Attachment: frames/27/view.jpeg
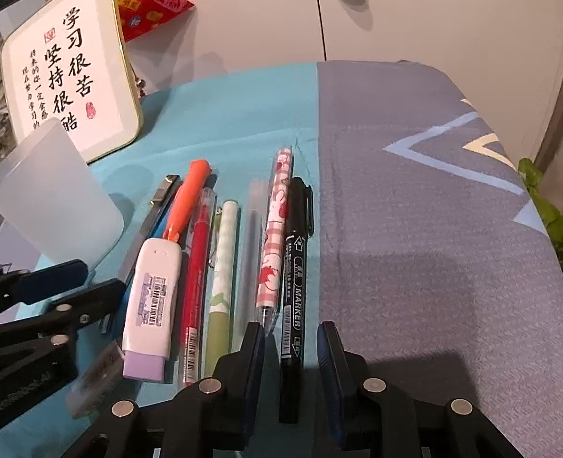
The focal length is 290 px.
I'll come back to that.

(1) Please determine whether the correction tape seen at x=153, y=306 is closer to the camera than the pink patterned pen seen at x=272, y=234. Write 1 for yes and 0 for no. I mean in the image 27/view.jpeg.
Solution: 1
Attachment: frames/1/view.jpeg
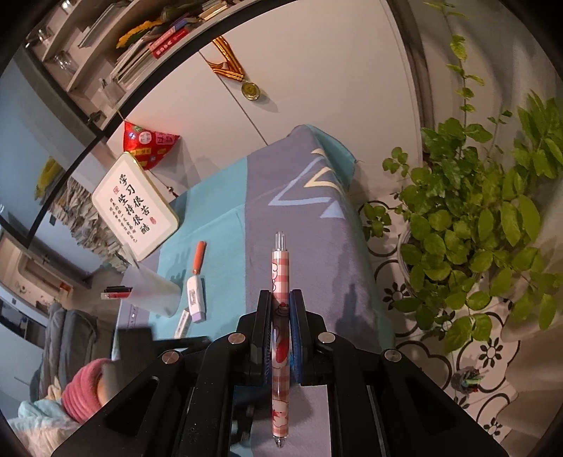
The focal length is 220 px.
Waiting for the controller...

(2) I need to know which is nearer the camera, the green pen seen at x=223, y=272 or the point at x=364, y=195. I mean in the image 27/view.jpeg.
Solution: The green pen seen at x=223, y=272 is closest.
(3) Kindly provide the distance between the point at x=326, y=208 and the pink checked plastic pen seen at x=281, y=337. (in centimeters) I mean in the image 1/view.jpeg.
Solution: approx 22.3 cm
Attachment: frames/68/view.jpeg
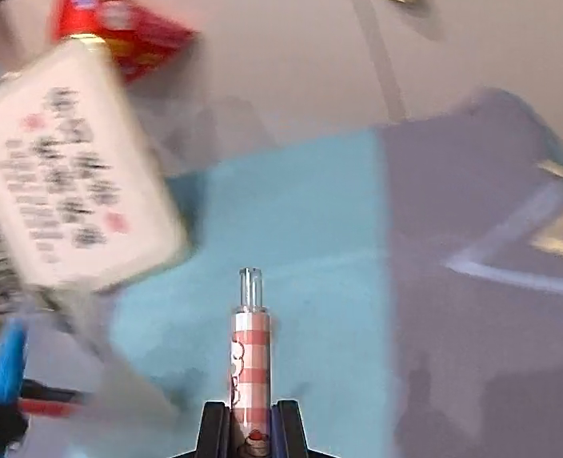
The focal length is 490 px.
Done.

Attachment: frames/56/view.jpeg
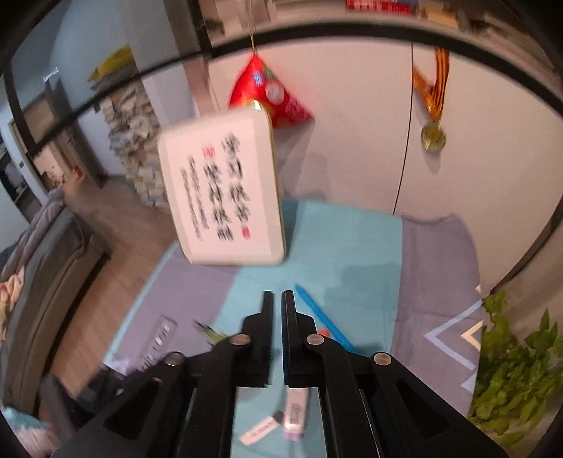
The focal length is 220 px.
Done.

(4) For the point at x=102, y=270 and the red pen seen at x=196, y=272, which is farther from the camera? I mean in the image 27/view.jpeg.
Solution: The point at x=102, y=270, it's more distant.
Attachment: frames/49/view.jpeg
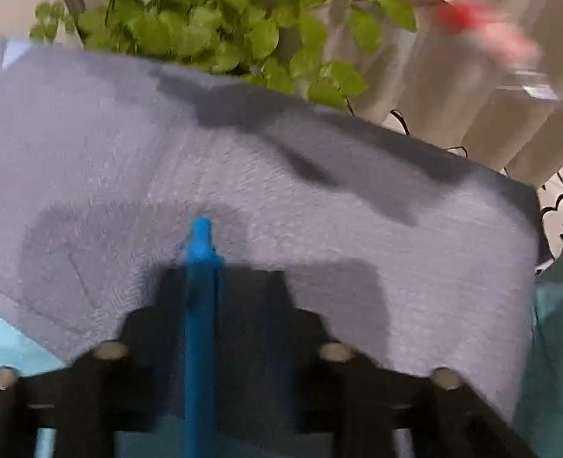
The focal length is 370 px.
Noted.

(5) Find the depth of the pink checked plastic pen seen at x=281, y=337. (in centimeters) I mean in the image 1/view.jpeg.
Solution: 10.9 cm from the camera.
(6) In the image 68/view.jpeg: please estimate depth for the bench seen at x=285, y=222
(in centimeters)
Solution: Close to 44.8 cm.
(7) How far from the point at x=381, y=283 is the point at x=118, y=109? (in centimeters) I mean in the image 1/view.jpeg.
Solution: I'd say 110.4 cm.
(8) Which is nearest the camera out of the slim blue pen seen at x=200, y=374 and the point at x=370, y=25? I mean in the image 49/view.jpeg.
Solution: It's the slim blue pen seen at x=200, y=374.
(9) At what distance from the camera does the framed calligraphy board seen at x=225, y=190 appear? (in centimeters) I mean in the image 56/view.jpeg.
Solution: Maybe 30.6 cm.
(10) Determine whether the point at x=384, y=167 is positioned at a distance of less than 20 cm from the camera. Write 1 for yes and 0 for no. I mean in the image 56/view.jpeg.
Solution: 0
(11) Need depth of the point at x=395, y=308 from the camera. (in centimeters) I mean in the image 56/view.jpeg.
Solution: Somewhere near 26.7 cm.
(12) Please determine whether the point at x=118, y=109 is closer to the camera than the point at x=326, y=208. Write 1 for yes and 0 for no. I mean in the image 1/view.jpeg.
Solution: 0
